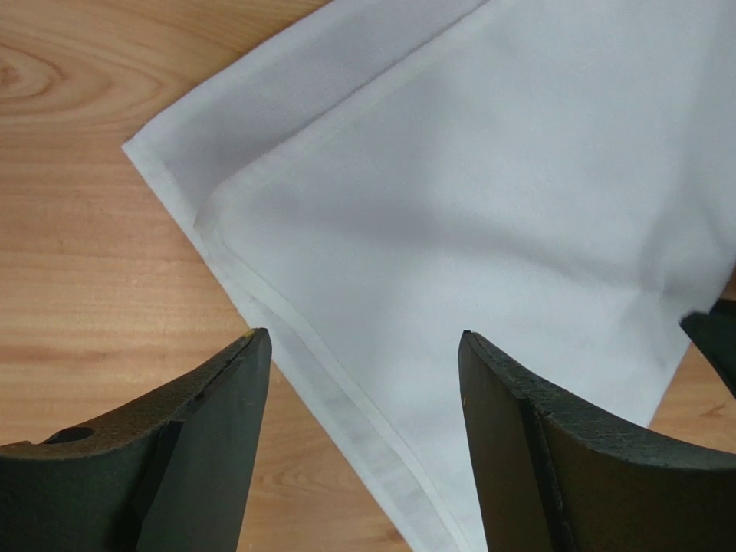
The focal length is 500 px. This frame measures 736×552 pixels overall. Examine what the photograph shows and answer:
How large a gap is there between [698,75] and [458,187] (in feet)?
0.501

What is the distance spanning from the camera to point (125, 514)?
6.1cm

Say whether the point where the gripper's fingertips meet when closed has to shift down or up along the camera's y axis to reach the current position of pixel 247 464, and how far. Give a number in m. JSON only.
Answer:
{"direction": "down", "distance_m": 0.026}

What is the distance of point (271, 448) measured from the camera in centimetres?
28.0

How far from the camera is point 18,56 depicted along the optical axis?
189 millimetres

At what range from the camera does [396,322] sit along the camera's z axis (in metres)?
0.273

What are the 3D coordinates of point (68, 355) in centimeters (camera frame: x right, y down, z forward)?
(-14.1, 3.7, 23.1)

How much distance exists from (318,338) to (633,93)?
21.4 cm

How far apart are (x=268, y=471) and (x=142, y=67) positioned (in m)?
0.217

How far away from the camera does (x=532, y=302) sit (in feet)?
0.967

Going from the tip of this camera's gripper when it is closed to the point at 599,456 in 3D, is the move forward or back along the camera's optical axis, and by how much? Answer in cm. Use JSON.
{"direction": "back", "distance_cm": 8.7}

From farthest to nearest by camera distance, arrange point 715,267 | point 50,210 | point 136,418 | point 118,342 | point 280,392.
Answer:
point 715,267 > point 280,392 > point 118,342 > point 50,210 > point 136,418

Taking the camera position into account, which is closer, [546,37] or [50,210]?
[50,210]

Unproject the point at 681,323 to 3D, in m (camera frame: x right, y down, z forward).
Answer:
(0.185, 0.028, 0.291)

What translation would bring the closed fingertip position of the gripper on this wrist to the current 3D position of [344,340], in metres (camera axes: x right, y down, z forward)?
(-0.011, 0.014, 0.118)

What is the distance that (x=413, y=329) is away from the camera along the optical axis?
27.7cm

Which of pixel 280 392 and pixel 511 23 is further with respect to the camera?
pixel 280 392

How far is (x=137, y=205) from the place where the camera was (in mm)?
218

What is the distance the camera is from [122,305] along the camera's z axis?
230 millimetres

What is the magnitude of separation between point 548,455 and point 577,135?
0.760 feet

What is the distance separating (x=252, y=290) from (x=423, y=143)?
110 mm

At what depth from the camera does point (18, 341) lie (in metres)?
0.223

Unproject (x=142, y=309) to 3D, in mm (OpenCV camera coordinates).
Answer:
(-106, 16, 233)

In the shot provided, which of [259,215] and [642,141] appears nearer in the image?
[259,215]

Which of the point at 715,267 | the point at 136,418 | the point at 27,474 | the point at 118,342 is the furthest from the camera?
the point at 715,267

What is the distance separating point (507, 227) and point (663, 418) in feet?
0.711

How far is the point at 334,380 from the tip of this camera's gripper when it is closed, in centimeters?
13.2
